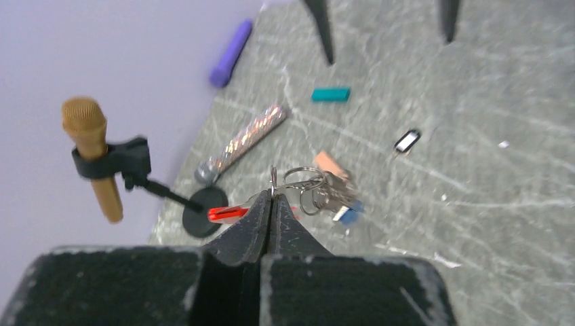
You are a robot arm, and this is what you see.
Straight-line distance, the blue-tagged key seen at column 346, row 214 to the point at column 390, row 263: 17in.
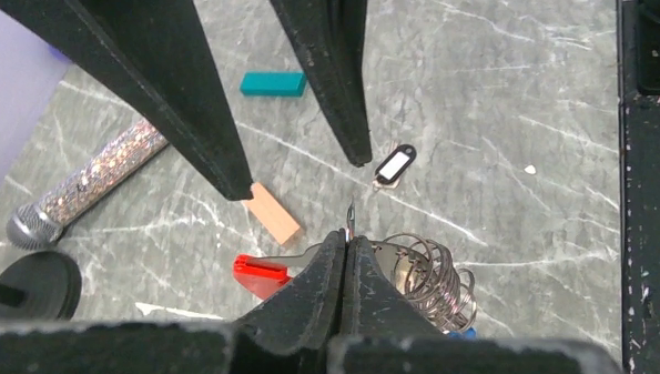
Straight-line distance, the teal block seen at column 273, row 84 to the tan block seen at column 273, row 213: 6in.
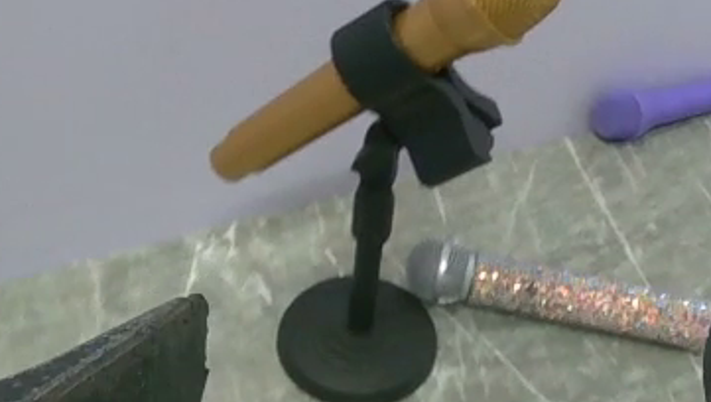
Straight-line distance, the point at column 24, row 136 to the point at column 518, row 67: 15in.
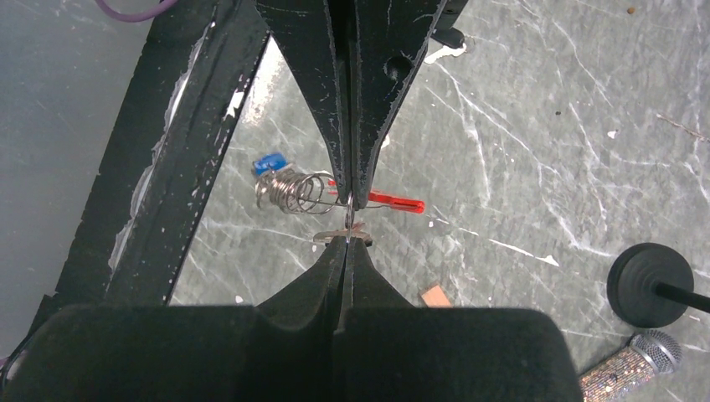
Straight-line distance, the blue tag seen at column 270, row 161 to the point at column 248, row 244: 4in.
